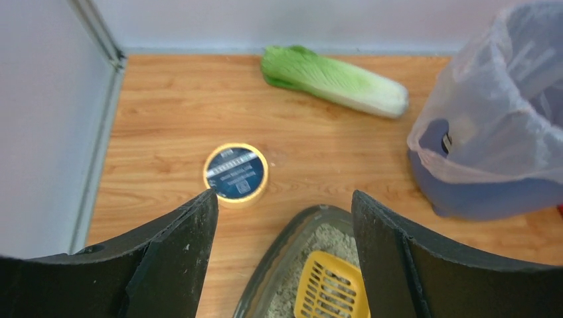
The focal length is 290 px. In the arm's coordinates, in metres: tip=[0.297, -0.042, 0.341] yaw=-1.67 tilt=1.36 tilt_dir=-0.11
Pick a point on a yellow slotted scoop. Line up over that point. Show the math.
Yellow slotted scoop: at (331, 291)
Spot straight below the gripper: (274, 261)
Error right in the picture ≈ 0.084 m
Error up in the picture ≈ -0.031 m
Picture right, in the arm's axes = (cos(yaw), sin(yaw)) = (cos(-1.67), sin(-1.67)) = (-0.099, -0.995)
Picture up, in the arm's axes = (-sin(yaw), cos(yaw)) = (0.995, -0.099)
Move = error right × picture right + error up × picture up = 0.084 × (-0.099, -0.995) + (-0.031) × (0.995, -0.099) = (-0.039, -0.081) m
New position = tip + move = (0.297, -0.042) + (-0.039, -0.081) = (0.258, -0.123) m
Distance to move = √((-0.039)² + (-0.081)²) = 0.090 m
Lined up before the move (within 0.02 m)? 0.090 ≥ 0.02, so no
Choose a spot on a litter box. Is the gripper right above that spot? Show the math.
Litter box: at (321, 214)
Spot straight below the gripper: (274, 261)
Error right in the picture ≈ 0.066 m
Error up in the picture ≈ 0.067 m
Picture right, in the arm's axes = (cos(yaw), sin(yaw)) = (cos(-1.67), sin(-1.67)) = (-0.099, -0.995)
Picture up, in the arm's axes = (-sin(yaw), cos(yaw)) = (0.995, -0.099)
Move = error right × picture right + error up × picture up = 0.066 × (-0.099, -0.995) + 0.067 × (0.995, -0.099) = (0.060, -0.072) m
New position = tip + move = (0.297, -0.042) + (0.060, -0.072) = (0.357, -0.114) m
Distance to move = √(0.060² + (-0.072)²) = 0.094 m
Lined up (within 0.02 m)? 0.094 ≥ 0.02, so no
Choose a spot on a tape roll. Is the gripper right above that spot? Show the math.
Tape roll: at (235, 167)
Spot straight below the gripper: (274, 261)
Error right in the picture ≈ -0.068 m
Error up in the picture ≈ 0.155 m
Picture right, in the arm's axes = (cos(yaw), sin(yaw)) = (cos(-1.67), sin(-1.67)) = (-0.099, -0.995)
Picture up, in the arm's axes = (-sin(yaw), cos(yaw)) = (0.995, -0.099)
Move = error right × picture right + error up × picture up = -0.068 × (-0.099, -0.995) + 0.155 × (0.995, -0.099) = (0.161, 0.052) m
New position = tip + move = (0.297, -0.042) + (0.161, 0.052) = (0.458, 0.010) m
Distance to move = √(0.161² + 0.052²) = 0.169 m
Lined up (within 0.02 m)? 0.169 ≥ 0.02, so no
